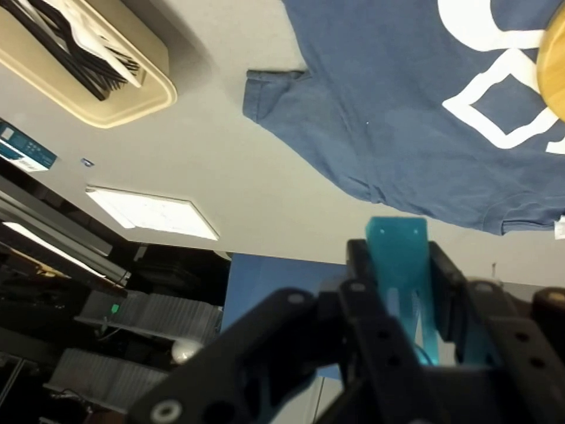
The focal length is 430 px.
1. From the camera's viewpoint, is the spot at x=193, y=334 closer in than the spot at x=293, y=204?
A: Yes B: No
B
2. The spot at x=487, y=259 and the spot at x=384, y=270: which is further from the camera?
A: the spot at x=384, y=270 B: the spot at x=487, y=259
B
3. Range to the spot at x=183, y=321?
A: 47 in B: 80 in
B
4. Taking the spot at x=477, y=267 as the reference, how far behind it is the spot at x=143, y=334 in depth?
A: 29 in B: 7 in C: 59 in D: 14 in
C
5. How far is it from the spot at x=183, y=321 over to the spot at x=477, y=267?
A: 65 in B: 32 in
A
